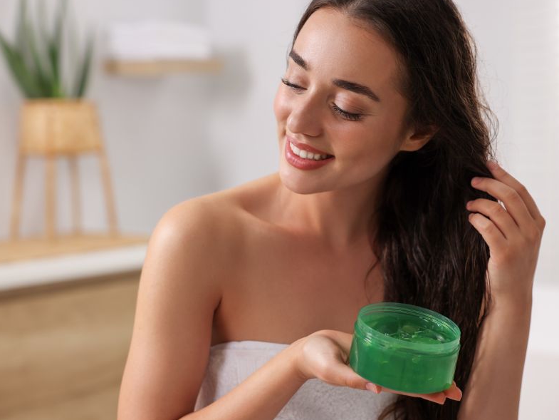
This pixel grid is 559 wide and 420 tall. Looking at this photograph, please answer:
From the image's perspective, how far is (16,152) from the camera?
111 inches

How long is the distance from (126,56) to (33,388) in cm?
130

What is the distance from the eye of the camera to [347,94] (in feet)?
3.67

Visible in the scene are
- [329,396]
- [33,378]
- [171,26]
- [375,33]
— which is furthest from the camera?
[171,26]

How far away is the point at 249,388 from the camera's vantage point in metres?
1.09

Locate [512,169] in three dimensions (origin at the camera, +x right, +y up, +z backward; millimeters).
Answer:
(799, 139, -2600)

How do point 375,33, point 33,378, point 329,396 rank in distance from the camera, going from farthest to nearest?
point 33,378
point 329,396
point 375,33

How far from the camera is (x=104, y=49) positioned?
3.05m

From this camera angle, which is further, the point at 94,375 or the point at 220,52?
the point at 220,52

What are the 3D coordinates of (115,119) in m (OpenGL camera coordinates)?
(-0.67, 0.37, -3.12)

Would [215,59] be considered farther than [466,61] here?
Yes

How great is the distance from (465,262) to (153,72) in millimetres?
1854

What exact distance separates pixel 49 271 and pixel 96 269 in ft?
0.53

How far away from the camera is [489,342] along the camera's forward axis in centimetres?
131

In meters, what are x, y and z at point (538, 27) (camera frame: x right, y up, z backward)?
(0.85, 0.60, -2.48)

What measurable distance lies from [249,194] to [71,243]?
60.1 inches

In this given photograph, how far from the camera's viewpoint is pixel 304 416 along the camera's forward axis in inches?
51.6

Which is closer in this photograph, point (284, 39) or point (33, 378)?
point (33, 378)

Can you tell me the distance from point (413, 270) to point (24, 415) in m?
1.49

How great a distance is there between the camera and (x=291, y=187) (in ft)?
3.90

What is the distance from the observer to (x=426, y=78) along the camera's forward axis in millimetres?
1174

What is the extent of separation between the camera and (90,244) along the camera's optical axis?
2.70m

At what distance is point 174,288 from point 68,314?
137 centimetres
